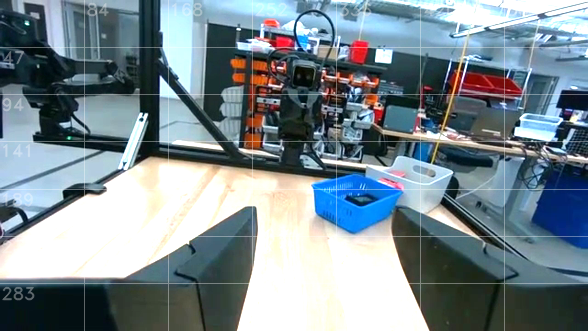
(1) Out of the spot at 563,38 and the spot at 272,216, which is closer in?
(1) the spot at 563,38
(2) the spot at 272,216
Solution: 2
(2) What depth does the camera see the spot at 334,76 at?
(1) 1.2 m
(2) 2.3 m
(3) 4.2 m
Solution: 2
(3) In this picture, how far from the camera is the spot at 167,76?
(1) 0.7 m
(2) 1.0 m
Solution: 1
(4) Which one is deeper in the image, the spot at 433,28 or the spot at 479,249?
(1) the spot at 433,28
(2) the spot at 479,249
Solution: 1
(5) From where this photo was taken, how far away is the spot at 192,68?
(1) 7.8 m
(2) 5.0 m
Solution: 2
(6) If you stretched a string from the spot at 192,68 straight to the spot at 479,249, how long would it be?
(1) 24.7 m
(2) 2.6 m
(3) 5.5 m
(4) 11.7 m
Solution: 3
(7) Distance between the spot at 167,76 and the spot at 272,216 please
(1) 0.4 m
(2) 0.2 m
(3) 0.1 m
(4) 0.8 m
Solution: 1
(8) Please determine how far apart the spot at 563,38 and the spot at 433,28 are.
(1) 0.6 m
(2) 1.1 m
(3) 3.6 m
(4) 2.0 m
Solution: 4
